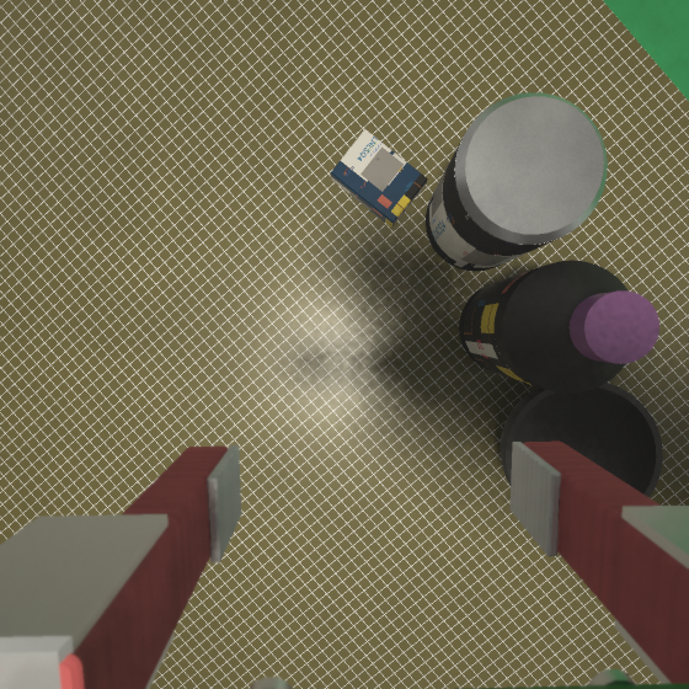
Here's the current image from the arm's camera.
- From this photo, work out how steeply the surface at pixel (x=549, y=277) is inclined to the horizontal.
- Around 53°.
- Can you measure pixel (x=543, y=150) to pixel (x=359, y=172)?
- Around 5 inches.
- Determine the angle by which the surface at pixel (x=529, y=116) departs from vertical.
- Around 90°.
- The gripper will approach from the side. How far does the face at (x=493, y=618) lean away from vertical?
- Around 90°.
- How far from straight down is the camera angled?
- Around 3°.
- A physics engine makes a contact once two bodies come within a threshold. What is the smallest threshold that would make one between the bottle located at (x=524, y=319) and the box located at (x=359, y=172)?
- Around 3 inches.
